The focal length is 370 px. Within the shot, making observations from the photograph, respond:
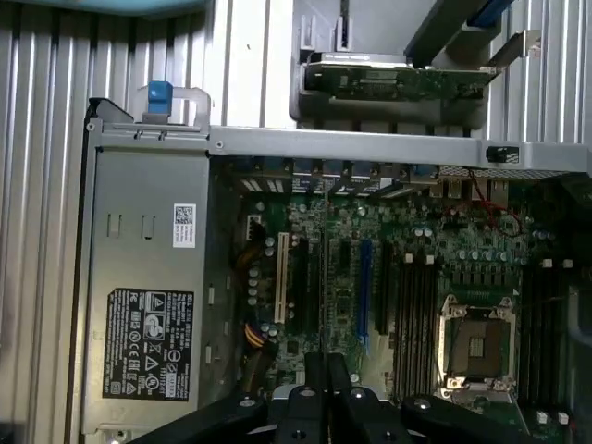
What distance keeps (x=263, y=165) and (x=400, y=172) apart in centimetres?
9.6

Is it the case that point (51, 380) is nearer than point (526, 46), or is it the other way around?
point (526, 46)

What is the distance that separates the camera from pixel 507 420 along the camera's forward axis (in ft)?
1.182

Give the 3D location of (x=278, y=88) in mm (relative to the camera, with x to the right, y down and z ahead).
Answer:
(-17, -146, 385)

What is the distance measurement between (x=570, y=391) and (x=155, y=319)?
39.7 cm

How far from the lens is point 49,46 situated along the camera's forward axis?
0.381 metres

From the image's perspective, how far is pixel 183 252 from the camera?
212 millimetres

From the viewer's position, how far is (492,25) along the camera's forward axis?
34.1 cm

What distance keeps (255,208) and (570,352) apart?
0.345m

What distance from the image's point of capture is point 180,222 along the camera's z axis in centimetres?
21.3

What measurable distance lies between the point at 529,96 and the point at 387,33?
170mm

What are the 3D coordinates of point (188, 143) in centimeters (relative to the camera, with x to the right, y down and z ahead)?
(-6.2, -4.8, 21.1)

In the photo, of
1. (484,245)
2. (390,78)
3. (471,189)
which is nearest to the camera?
(390,78)

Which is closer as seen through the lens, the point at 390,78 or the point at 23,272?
the point at 390,78

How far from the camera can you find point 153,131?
21.3cm

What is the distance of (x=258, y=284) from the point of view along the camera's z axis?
359 mm

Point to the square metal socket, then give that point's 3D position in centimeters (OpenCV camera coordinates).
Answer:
(475, 342), at (18.1, 11.7, 36.2)

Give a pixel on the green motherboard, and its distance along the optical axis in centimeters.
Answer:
(481, 240), 36.5 centimeters

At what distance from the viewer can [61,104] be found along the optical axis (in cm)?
37.9
